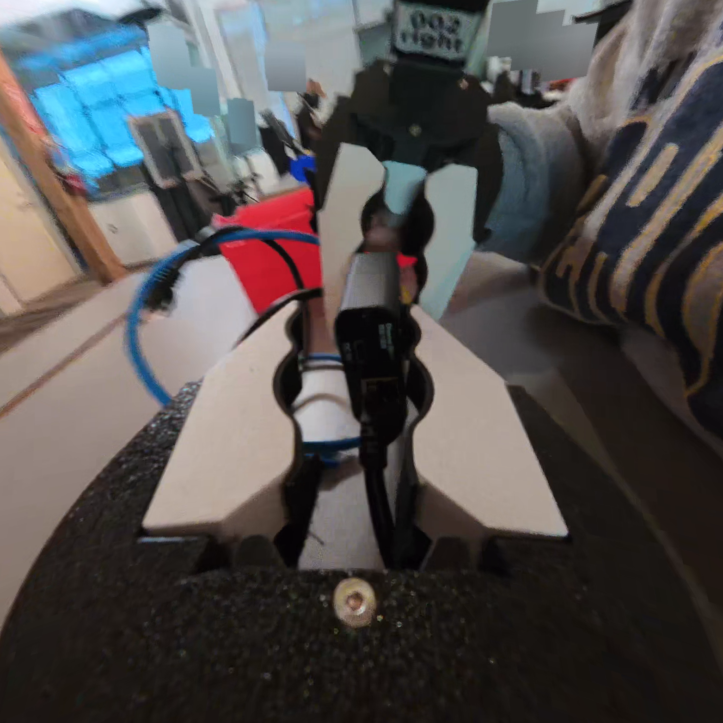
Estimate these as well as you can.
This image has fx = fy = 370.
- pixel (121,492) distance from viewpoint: 6.7 cm
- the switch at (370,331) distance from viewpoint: 12.1 cm
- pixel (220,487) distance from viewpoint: 6.8 cm
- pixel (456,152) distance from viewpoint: 19.2 cm
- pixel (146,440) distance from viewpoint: 7.6 cm
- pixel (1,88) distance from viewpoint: 251.8 cm
